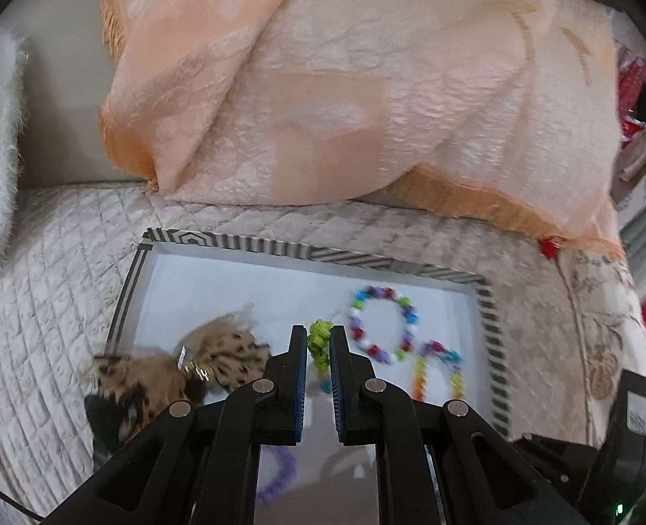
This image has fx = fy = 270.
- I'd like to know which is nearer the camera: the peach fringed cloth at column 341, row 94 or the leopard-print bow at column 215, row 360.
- the leopard-print bow
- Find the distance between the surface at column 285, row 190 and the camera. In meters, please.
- 0.262m
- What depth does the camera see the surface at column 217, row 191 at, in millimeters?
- 261mm
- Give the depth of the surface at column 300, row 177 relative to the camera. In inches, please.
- 9.9in
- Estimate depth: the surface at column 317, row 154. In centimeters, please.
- 23.4cm
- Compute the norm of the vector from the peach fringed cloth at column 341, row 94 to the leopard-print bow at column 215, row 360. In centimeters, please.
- 22.8cm
